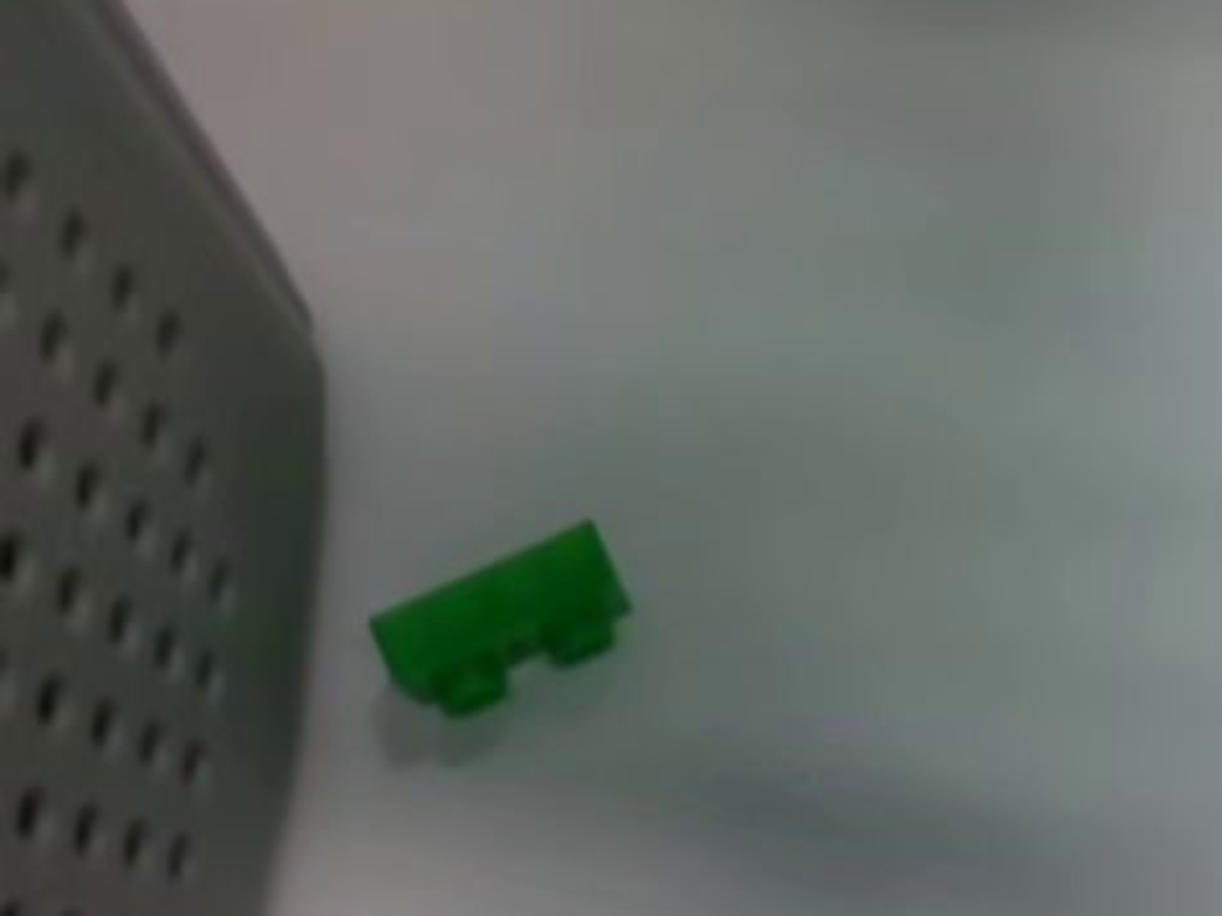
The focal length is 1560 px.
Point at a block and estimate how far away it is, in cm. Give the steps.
Position in the image: (502, 618)
Edges: (391, 679), (618, 576)
Size in the image = √((618 − 391)² + (679 − 576)²) = 249 px
Physical size ≈ 3.1 cm
Distance from the camera = focal length × physical size / size in the image = 1560 × 3.1 / 249 = 19.4 cm
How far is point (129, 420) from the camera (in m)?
0.155
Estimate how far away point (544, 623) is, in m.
0.201
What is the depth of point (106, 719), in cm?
15.2
